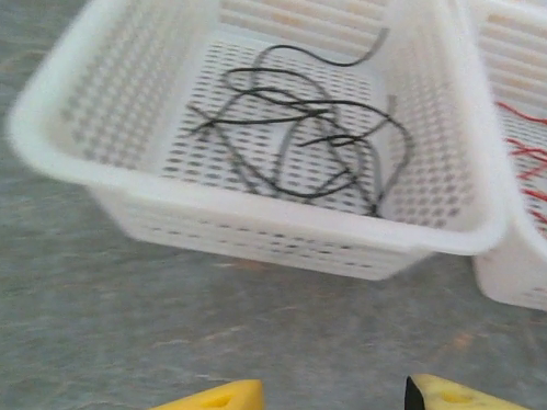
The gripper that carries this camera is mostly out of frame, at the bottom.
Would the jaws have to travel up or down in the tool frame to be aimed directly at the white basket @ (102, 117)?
Up
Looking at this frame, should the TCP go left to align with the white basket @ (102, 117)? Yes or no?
Yes
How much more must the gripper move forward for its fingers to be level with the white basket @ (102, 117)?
7.8 in
